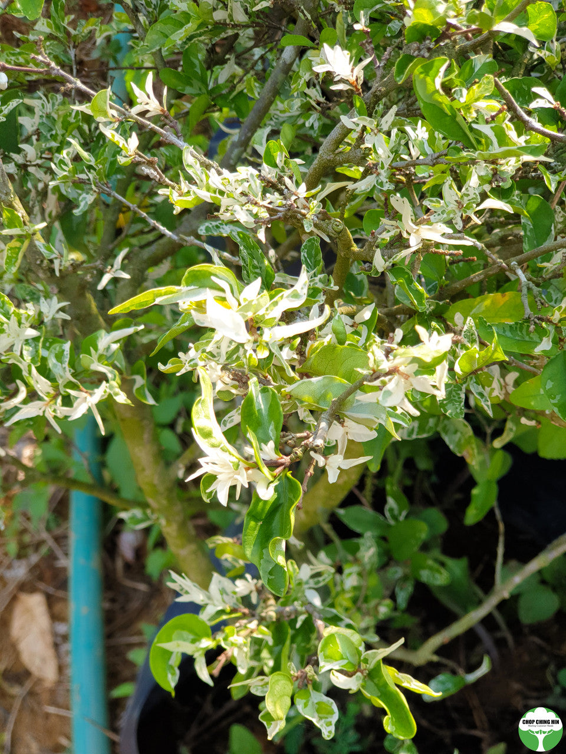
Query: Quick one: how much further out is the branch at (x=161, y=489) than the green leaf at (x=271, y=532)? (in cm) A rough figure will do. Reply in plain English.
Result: The branch at (x=161, y=489) is 23cm farther back.
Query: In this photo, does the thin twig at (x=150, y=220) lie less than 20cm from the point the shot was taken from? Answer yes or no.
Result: no
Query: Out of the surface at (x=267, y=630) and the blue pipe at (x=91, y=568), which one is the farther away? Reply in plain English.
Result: The blue pipe at (x=91, y=568) is further.
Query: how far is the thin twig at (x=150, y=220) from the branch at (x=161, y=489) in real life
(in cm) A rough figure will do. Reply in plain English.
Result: Straight line: 21cm.
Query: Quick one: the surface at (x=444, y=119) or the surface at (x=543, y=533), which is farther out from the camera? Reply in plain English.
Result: The surface at (x=543, y=533) is deeper.
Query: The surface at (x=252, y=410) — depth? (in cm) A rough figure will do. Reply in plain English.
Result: 34cm, roughly.
